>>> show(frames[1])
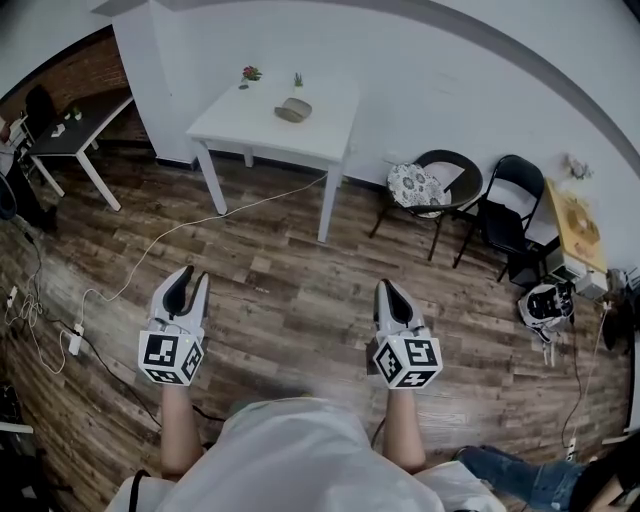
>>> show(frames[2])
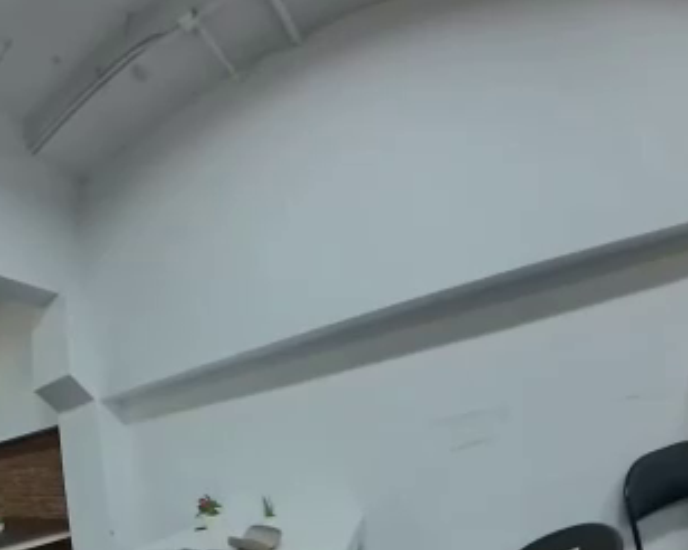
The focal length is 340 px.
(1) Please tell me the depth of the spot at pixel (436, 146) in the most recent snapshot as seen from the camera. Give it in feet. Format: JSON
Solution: {"estimate_ft": 4.9}
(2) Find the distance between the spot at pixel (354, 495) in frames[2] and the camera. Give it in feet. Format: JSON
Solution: {"estimate_ft": 3.9}
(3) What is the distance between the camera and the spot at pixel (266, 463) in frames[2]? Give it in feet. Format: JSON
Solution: {"estimate_ft": 4.2}
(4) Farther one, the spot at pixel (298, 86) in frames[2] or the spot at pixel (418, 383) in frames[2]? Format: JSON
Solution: {"estimate": "spot at pixel (298, 86) in frames[2]"}
